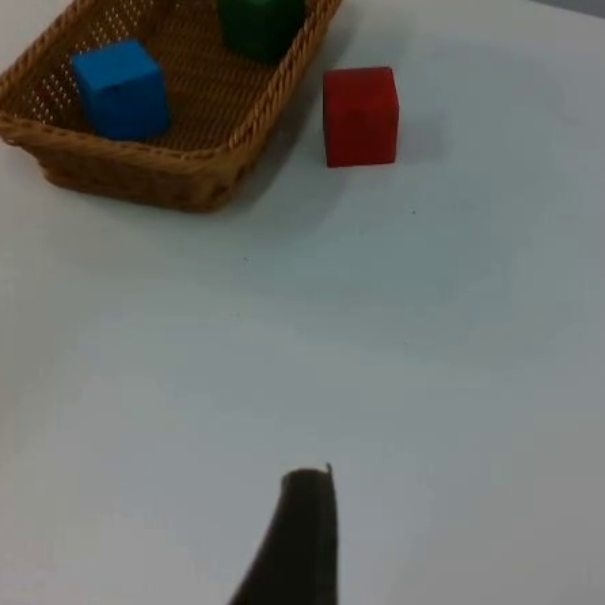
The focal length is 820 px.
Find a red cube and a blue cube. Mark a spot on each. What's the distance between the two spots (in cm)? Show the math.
Red cube: pixel (358, 115), depth ≈ 55.9 cm
Blue cube: pixel (121, 87), depth ≈ 56.9 cm
Difference across the image ≈ 16.3 cm
Depth difference = 56.9 - 55.9 = 1.0 cm
Distance = √(difference across the image² + depth difference²) = √(16.3² + 1.0²) = 16.3 cm
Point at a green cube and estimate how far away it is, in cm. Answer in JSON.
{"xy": [262, 11], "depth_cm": 62.5}
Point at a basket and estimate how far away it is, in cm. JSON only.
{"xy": [126, 178], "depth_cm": 54.8}
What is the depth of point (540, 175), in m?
0.577
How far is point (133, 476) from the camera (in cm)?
43.9
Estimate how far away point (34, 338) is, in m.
0.505
